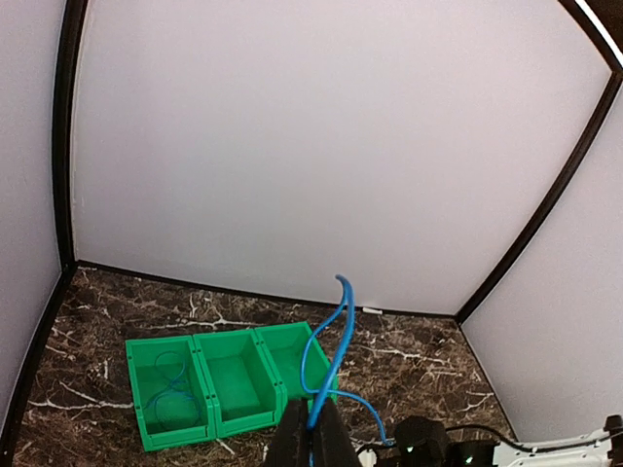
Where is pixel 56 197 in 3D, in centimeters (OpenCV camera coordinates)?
(-50.7, -7.8, 55.6)

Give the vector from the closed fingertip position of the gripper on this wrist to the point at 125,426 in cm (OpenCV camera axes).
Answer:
(-29.6, 26.2, 34.1)

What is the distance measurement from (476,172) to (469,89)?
8.46 inches

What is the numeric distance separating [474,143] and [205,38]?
599 millimetres

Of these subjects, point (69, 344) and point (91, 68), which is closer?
point (91, 68)

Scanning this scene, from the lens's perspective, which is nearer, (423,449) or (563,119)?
(423,449)

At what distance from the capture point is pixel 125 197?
2.024 ft

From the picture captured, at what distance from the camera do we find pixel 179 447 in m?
0.445

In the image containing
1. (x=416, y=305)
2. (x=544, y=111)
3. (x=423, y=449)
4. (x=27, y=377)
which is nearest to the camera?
(x=423, y=449)

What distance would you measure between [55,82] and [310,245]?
0.632 m

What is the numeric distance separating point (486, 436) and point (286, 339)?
1.875 feet

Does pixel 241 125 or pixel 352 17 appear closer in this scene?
pixel 352 17

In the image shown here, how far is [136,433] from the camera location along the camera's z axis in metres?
0.433

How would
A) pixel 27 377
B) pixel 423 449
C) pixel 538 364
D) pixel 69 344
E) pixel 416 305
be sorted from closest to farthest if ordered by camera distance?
pixel 423 449 → pixel 27 377 → pixel 69 344 → pixel 538 364 → pixel 416 305

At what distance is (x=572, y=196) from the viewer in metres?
0.736

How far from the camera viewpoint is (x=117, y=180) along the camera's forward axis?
59.2 centimetres

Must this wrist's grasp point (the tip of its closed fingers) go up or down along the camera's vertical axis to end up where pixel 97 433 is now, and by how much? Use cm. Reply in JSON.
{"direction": "down", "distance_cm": 26.6}

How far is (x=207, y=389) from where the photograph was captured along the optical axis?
47.8cm

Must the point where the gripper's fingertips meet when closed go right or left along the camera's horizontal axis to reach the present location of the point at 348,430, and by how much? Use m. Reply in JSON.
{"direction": "right", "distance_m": 0.088}

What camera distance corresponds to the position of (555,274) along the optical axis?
29.90 inches

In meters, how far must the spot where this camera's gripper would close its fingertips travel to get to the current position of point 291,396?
0.577

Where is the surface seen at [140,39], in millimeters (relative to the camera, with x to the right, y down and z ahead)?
(-273, -328, 449)

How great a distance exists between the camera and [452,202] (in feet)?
2.515

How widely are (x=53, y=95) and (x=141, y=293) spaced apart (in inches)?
17.62

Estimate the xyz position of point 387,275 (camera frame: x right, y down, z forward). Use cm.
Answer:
(22.8, 11.1, 87.9)

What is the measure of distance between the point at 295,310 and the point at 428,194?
425 millimetres

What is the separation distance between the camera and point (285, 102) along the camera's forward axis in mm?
568
